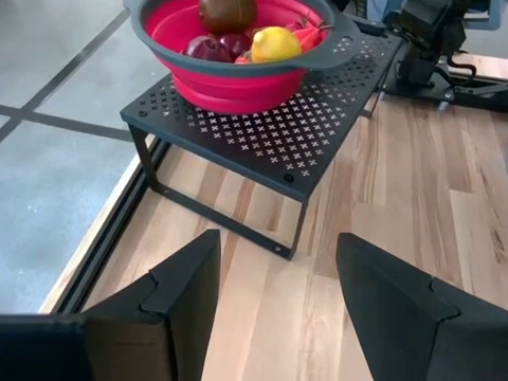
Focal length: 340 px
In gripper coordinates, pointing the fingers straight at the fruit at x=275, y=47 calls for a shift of 1.0 centimetres right and 7.3 centimetres up.
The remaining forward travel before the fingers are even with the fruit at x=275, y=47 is 21.6 centimetres.
